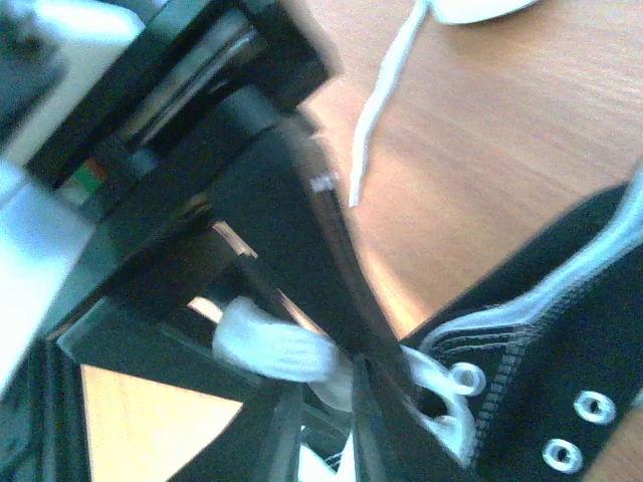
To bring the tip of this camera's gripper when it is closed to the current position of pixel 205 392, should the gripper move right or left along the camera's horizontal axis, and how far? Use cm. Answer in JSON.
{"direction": "left", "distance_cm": 3.1}

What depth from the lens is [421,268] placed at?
0.673 ft

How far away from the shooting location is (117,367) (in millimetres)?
92

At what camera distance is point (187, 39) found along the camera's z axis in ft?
0.238

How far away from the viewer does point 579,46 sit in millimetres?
223

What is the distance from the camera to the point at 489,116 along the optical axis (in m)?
0.229

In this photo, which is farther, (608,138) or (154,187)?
(608,138)

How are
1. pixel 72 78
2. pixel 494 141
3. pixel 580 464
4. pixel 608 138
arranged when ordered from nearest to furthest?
pixel 72 78
pixel 580 464
pixel 608 138
pixel 494 141

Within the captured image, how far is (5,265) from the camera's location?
0.077m

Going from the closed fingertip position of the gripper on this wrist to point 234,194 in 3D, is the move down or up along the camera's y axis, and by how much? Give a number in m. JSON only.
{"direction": "up", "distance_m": 0.043}

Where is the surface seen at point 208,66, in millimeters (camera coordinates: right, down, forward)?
(-22, -34, 76)

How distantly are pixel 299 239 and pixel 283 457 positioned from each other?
4.0cm

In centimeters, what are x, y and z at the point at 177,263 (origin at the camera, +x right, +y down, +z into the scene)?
(-3.7, 0.6, 10.1)

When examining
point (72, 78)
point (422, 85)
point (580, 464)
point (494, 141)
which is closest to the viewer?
point (72, 78)

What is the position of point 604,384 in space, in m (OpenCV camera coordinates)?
(0.087, 0.044, 0.120)

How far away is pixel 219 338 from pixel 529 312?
0.329ft

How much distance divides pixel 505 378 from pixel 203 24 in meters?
0.127

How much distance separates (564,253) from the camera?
0.142 m

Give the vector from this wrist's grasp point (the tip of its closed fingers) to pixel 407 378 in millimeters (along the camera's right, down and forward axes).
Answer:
(23, 4, 14)

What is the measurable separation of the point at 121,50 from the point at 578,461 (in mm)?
158

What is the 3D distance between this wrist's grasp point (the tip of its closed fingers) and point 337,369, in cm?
0.4

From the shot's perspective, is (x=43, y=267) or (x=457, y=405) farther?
(x=457, y=405)

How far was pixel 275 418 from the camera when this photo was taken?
0.063 meters

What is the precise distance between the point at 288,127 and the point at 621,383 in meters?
0.125

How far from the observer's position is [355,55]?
0.321 meters

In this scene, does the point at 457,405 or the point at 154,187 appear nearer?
the point at 154,187

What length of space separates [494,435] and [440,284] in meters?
0.083
